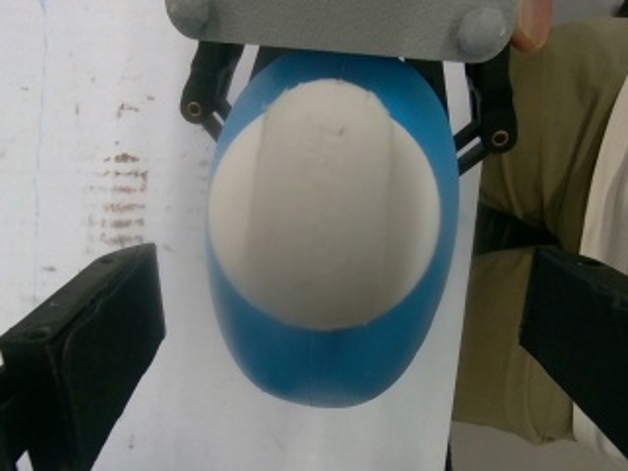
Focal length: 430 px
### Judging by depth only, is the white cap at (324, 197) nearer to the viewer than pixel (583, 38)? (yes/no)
yes

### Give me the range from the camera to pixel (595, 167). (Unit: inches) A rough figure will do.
Roughly 13in.

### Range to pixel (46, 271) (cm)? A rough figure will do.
Pixel (46, 271) sits about 29cm away.

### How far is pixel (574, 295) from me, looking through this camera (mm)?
84mm.

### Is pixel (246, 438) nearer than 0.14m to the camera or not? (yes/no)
no

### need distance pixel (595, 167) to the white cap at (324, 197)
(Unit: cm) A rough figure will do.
Close to 35cm.

